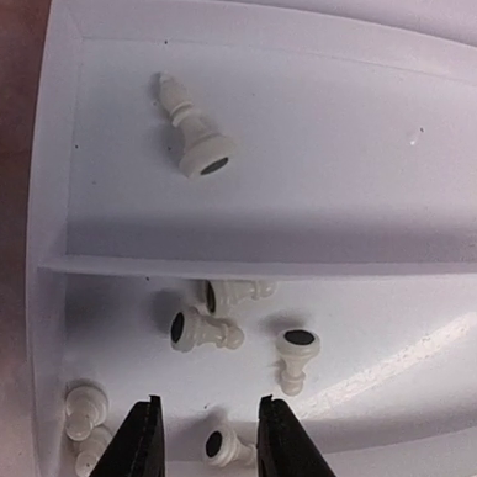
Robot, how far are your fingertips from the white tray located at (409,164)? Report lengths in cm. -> 12.2 cm
